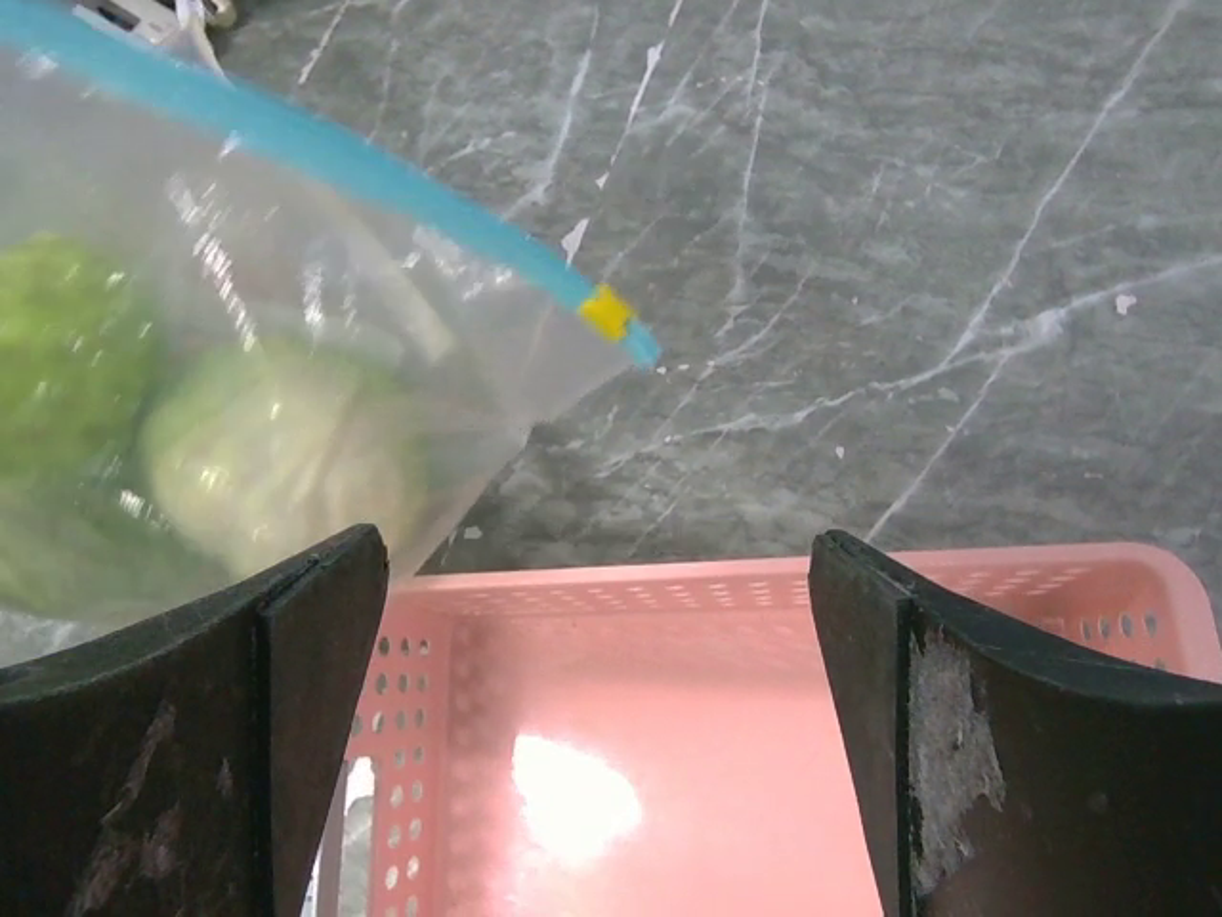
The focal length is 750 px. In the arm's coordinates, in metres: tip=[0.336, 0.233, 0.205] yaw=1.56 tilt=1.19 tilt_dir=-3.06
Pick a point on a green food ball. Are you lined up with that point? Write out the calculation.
Green food ball: pixel (79, 333)
Going straight down, the gripper lands at: (718, 616)
Offset right in the picture ≈ -0.180 m
Offset up in the picture ≈ 0.077 m
Picture right, in the arm's axes = (cos(yaw), sin(yaw)) = (cos(1.56), sin(1.56)) = (0.011, 1.000)
Picture up, in the arm's axes = (-sin(yaw), cos(yaw)) = (-1.000, 0.011)
Move = offset right × picture right + offset up × picture up = -0.180 × (0.011, 1.000) + 0.077 × (-1.000, 0.011) = (-0.079, -0.179) m
Target = tip + move = (0.336, 0.233) + (-0.079, -0.179) = (0.257, 0.054) m
Distance to move = √((-0.079)² + (-0.179)²) = 0.196 m
Lined up (within 0.02 m)? 0.196 ≥ 0.02, so no
